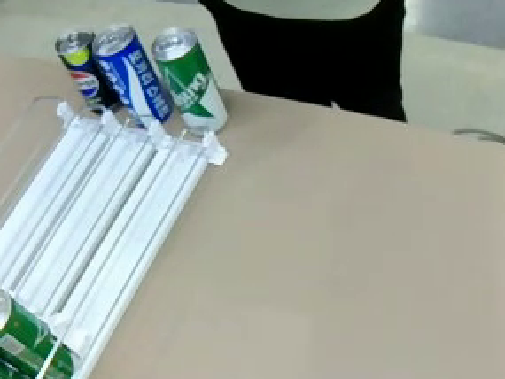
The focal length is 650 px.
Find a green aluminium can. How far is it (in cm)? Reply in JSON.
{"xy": [179, 59], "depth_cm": 65.7}
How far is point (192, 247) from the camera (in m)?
0.677
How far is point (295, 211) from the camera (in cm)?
66.8
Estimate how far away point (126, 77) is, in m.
0.718
